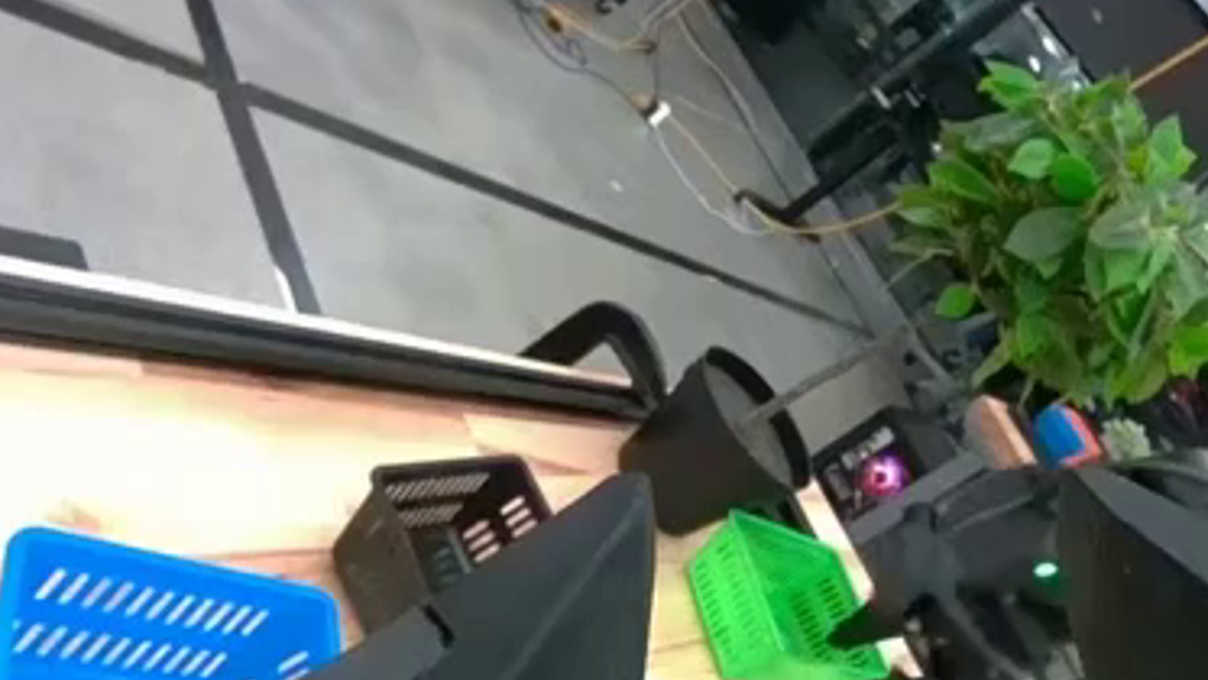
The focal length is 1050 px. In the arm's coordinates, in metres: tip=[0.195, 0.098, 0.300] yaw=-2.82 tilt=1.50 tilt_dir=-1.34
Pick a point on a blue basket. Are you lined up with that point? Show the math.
Blue basket: at (124, 633)
Going straight down, the gripper lands: below the image
Offset right in the image ≈ 0.004 m
Offset up in the image ≈ 0.180 m
Image right, in the arm's axes = (cos(yaw), sin(yaw)) = (cos(-2.82), sin(-2.82)) = (-0.949, -0.316)
Image up, in the arm's axes = (-sin(yaw), cos(yaw)) = (0.316, -0.949)
Move = offset right × image right + offset up × image up = 0.004 × (-0.949, -0.316) + 0.180 × (0.316, -0.949) = (0.053, -0.172) m
Goal = tip + move = (0.195, 0.098) + (0.053, -0.172) = (0.248, -0.074) m
Length of the move = √(0.053² + (-0.172)²) = 0.180 m
Lined up (within 0.02 m)? 0.180 ≥ 0.02, so no
